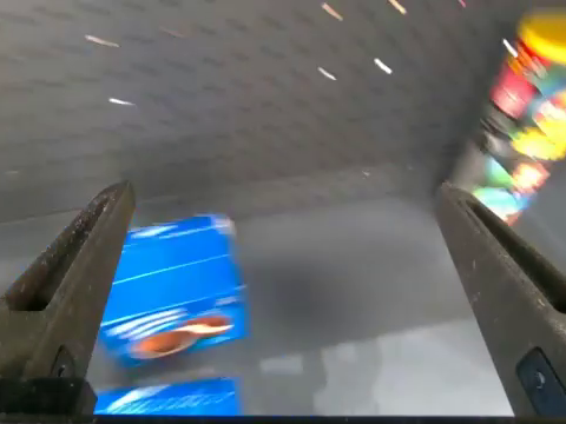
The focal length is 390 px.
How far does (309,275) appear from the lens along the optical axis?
389 mm

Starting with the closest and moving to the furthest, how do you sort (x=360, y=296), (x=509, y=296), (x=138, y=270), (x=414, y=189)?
1. (x=509, y=296)
2. (x=138, y=270)
3. (x=360, y=296)
4. (x=414, y=189)

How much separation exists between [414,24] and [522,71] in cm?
9.6

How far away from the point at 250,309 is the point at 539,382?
298 mm

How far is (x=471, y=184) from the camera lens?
0.400 meters

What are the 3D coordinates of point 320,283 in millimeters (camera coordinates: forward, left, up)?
(383, -36, -70)

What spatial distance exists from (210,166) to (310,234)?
0.130 meters

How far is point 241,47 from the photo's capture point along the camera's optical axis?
331 millimetres

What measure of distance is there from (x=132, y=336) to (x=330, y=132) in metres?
0.273

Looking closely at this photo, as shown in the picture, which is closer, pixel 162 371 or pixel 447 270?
pixel 162 371

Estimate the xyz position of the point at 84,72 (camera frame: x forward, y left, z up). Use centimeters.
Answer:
(31.4, 16.8, 11.8)

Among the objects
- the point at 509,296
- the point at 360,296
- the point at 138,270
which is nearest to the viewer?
the point at 509,296

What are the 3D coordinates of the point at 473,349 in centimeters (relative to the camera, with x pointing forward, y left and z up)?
(34.7, -16.5, -12.0)

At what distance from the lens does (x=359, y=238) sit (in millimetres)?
421

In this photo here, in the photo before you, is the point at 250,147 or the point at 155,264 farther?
the point at 250,147

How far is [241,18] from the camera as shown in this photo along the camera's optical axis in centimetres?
31.5

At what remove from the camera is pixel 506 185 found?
375 mm

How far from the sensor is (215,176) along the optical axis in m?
0.419

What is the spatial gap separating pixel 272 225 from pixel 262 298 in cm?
8.9

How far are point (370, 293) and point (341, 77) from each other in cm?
20.8

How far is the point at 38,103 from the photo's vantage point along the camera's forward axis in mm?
323

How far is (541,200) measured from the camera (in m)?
0.485

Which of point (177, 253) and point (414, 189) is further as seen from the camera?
point (414, 189)
